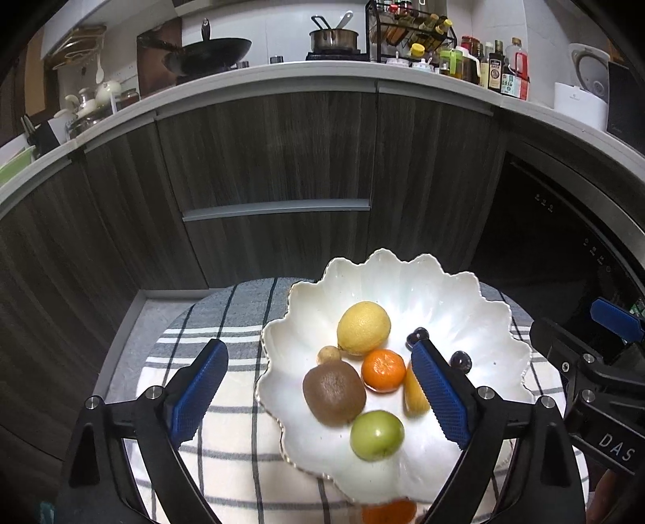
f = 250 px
<question>What's the lemon seen at <364, 327>'s width? I need it in inches. Digits only.</question>
<answer>2.1</answer>
<question>Give the 3D distance separating the grey handle seen at <276, 210> and the kiwi seen at <333, 392>. I need it in inches. Digits only.</question>
<answer>23.2</answer>
<question>How far would I have to move to get from the lemon seen at <364, 327> to the white scalloped bowl seen at <484, 302> in a straight line? I need it in inches. Digits only.</question>
<answer>6.2</answer>
<question>How far off is the striped cloth seen at <218, 452> from the mandarin seen at <383, 370>? I need it in inches. Digits only.</question>
<answer>7.6</answer>
